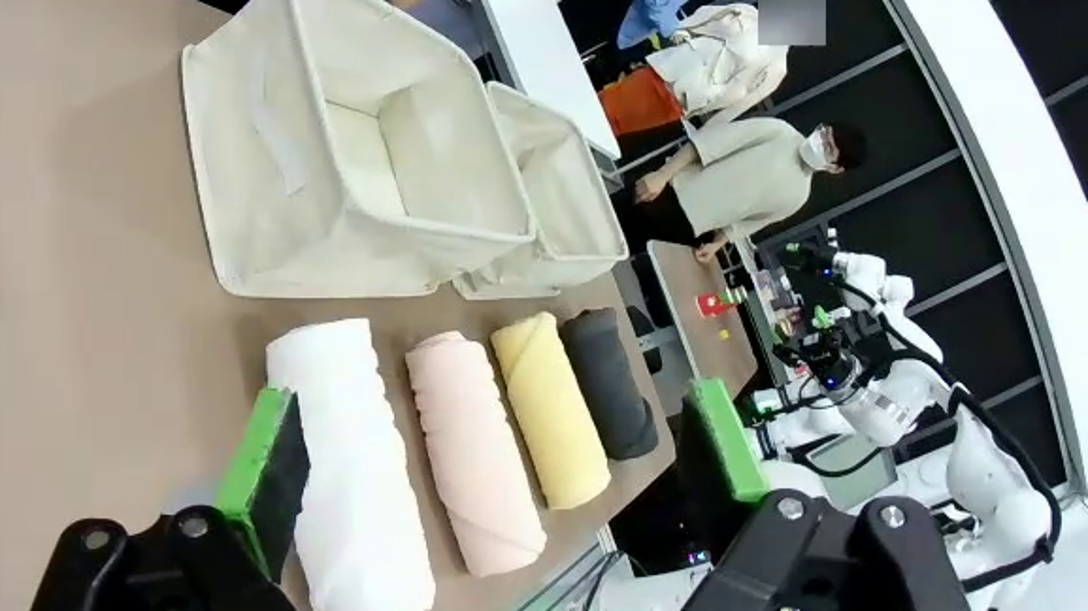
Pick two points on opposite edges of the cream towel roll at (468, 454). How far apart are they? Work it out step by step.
Real size ~ 7.4 cm
Opposite edges: (432, 466), (514, 440)
Apparent size = sqrt((514 - 432)**2 + (466 - 440)**2) = 86 px
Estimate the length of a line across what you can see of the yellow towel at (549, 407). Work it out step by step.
Real size ~ 20.7 cm
Opposite edges: (519, 323), (584, 502)
Apparent size = sqrt((584 - 519)**2 + (502 - 323)**2) = 190 px
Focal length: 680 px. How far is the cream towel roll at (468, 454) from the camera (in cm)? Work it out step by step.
Depth = focal length * real size / apparent size = 680 * 7.4 / 86 = 58.5 cm
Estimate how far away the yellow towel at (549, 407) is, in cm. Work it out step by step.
Depth = focal length * real size / apparent size = 680 * 20.7 / 190 = 74.1 cm
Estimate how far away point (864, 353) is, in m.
1.066
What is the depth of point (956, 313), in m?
3.056
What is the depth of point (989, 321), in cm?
295.6
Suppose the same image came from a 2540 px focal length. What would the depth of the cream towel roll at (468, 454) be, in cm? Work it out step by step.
Depth = focal length * real size / apparent size = 2540 * 7.4 / 86 = 218.6 cm
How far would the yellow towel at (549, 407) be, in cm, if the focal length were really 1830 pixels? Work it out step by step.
Depth = focal length * real size / apparent size = 1830 * 20.7 / 190 = 199.4 cm
